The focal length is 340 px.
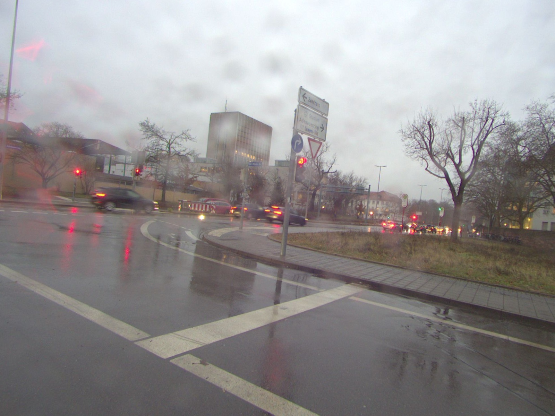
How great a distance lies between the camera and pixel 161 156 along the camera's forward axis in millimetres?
51922

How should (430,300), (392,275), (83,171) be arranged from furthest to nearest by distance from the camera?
(83,171) → (392,275) → (430,300)

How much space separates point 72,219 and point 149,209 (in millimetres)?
9429

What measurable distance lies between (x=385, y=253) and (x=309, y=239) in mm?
3609

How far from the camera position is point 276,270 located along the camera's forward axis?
911cm

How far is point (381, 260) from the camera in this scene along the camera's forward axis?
1161 cm

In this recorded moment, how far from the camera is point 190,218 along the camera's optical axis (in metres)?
30.7

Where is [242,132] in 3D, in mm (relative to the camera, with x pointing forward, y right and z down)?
(11075, -1093, -2307)

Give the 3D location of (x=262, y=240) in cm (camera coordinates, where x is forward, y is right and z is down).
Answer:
(1488, -63, 134)

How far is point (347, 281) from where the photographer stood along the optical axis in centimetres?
878

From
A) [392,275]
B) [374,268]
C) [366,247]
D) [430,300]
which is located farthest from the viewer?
[366,247]

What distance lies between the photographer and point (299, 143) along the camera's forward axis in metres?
11.2

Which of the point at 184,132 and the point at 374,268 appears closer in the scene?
the point at 374,268

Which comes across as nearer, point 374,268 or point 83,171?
point 374,268

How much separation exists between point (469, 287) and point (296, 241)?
741 cm

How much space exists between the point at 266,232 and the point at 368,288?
10.1 meters

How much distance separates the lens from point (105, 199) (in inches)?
879

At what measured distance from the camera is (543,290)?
8.92 meters

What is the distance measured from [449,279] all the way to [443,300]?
2486 mm

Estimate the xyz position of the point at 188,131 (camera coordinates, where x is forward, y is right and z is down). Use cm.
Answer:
(5572, -1398, -1172)

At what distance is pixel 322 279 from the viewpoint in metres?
8.75

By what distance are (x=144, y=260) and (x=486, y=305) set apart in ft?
26.0

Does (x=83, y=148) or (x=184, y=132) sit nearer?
(x=83, y=148)
